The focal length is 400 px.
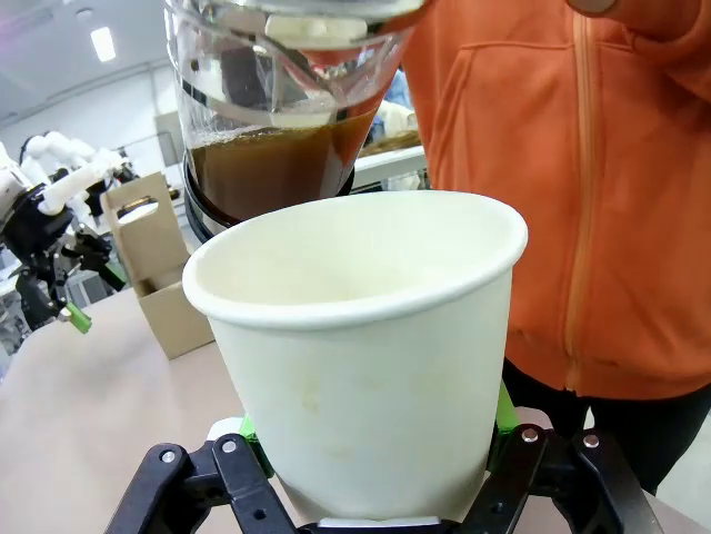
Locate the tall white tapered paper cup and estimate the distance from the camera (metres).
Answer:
(367, 356), 0.070 metres

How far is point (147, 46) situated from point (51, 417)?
527.1 centimetres

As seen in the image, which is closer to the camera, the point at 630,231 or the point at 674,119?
the point at 674,119

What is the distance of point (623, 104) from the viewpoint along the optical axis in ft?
0.651

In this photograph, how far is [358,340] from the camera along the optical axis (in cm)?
6.8

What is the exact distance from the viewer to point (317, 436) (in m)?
0.082

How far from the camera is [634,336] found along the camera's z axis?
25.0 centimetres

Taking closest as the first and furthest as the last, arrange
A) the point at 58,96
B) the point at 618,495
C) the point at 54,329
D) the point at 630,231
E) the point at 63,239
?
the point at 618,495 < the point at 630,231 < the point at 63,239 < the point at 54,329 < the point at 58,96

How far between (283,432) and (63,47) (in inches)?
183.52

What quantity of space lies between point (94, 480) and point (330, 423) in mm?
359

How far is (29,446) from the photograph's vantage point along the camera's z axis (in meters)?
0.336

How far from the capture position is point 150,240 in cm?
51.1

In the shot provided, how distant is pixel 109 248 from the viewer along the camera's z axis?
47.0 cm

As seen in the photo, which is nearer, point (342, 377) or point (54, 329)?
point (342, 377)

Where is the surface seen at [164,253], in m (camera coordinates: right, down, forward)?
(-0.268, -0.031, 0.528)

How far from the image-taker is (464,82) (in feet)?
0.910

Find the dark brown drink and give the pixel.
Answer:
[261,166]

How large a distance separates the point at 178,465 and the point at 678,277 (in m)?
0.296

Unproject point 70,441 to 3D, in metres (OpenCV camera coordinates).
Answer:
(-0.318, 0.185, 0.344)
